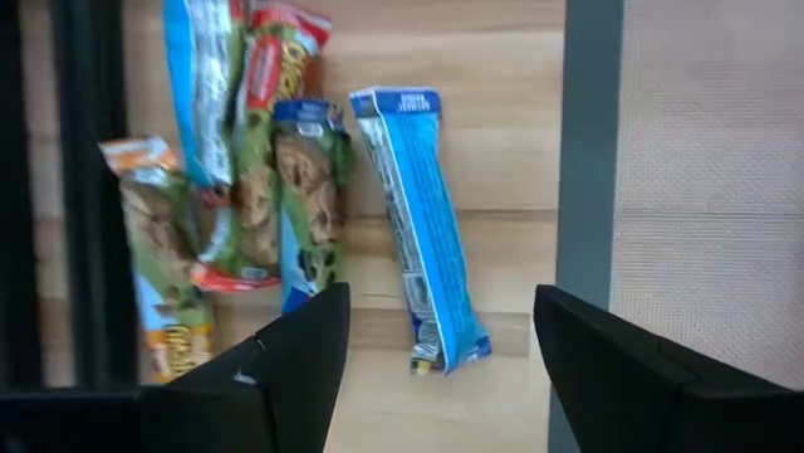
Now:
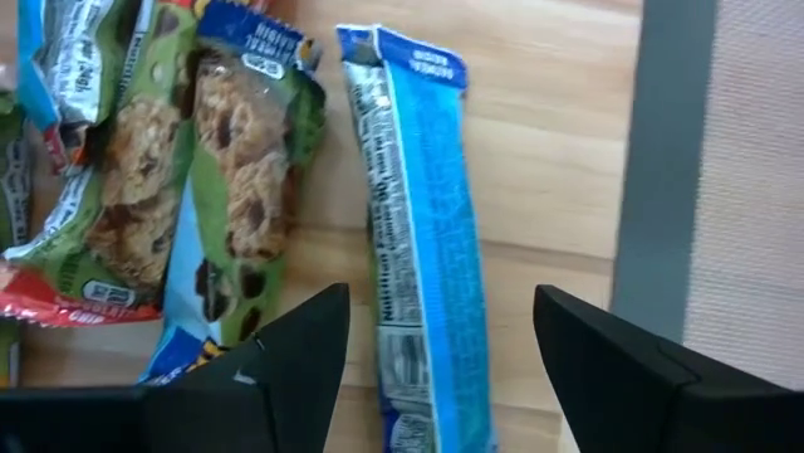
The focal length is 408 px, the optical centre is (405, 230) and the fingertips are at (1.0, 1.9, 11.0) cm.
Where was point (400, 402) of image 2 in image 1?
[420, 314]
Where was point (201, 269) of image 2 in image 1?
[300, 255]
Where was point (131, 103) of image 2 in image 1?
[246, 170]
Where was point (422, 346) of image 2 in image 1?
[426, 282]
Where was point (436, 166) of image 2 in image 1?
[421, 175]
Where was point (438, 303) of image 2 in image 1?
[431, 257]
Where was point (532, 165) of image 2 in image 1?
[493, 155]
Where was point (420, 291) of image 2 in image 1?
[419, 252]
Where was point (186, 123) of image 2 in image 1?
[275, 172]
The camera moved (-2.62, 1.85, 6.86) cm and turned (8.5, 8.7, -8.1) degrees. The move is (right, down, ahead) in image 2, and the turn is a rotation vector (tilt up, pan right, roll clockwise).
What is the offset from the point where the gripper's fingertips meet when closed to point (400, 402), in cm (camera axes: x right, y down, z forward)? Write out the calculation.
In image 1: (420, 314)
Lens distortion: small
Without the rotation = (420, 314) rotated by (-8.5, -8.7, 8.1) degrees = (340, 377)
Shift in x = 340 - 400 = -60 px
Pixels from centre = 340 - 405 = -65 px
Depth = (focal length * move right - pixels from centre * move ahead) / shift = (408 * (-2.62) - (-65) * 6.86) / (-60) = (-1068.96 - (-445.9)) / (-60) = -623.06 / (-60) = 10.4 cm
Right of the camera = (x - centre x) * depth / focal length = (400 - 405) * 10.4 / 408 = -0.1 cm
Down from the camera = (y - centre y) * depth / focal length = (402 - 230) * 10.4 / 408 = 4.4 cm
Offset = (right, down, depth) - fingertips = (-0.1, 4.4, 10.4) - (1.0, 1.9, 11.0) = (-1.1, 2.5, -0.6) cm
Between the fingers? no
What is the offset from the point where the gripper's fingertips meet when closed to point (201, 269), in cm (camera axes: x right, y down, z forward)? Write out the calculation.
In image 1: (300, 255)
Lens distortion: small
Without the rotation = (300, 255) rotated by (-8.5, -8.7, 8.1) degrees = (221, 299)
Shift in y = 299 - 269 = 30 px
Pixels from centre = 299 - 230 = 69 px
Depth = (focal length * move down - pixels from centre * move ahead) / shift = (408 * 1.85 - 69 * 6.86) / 30 = (754.8 - 473.34) / 30 = 281.46 / 30 = 9.4 cm
Right of the camera = (x - centre x) * depth / focal length = (201 - 405) * 9.4 / 408 = -4.7 cm
Down from the camera = (y - centre y) * depth / focal length = (269 - 230) * 9.4 / 408 = 0.9 cm
Offset = (right, down, depth) - fingertips = (-4.7, 0.9, 9.4) - (1.0, 1.9, 11.0) = (-5.7, -1.0, -1.6) cm
Between the fingers? no
